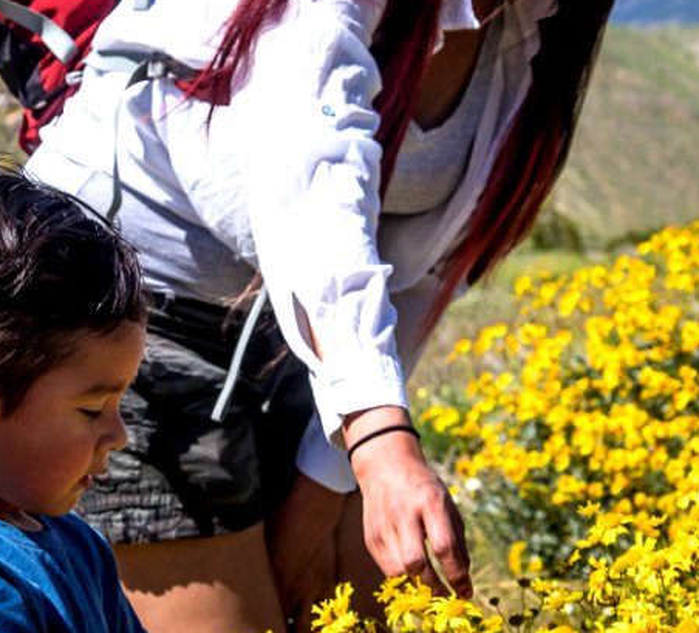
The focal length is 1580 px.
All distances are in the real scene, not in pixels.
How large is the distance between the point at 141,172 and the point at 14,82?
19.5 inches

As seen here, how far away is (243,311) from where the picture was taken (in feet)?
6.89

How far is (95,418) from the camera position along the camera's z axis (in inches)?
60.2

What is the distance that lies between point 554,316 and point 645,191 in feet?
233

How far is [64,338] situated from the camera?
4.91 feet

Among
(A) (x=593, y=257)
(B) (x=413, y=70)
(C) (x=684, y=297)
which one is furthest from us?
(A) (x=593, y=257)

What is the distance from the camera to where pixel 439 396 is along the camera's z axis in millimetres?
6295

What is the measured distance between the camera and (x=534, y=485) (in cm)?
427

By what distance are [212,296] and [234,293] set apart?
30mm

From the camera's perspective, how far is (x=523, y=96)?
2.19m

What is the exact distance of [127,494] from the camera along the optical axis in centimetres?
208

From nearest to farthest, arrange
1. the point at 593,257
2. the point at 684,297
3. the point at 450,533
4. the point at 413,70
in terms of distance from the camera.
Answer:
the point at 450,533, the point at 413,70, the point at 684,297, the point at 593,257

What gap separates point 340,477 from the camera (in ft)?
7.22

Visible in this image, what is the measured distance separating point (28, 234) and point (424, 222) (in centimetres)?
78

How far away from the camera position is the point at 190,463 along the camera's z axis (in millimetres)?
2070

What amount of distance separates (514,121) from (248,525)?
2.19ft

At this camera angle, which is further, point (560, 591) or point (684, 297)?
point (684, 297)

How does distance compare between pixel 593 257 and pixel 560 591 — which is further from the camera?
pixel 593 257

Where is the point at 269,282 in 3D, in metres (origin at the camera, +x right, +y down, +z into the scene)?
(-0.09, -0.04, 1.70)

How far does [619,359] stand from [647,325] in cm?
16

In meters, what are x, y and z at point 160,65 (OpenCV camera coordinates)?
(-0.23, -0.31, 1.95)

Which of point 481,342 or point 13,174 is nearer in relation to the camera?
point 13,174

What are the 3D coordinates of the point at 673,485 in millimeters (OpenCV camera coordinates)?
(796, 414, 3864)
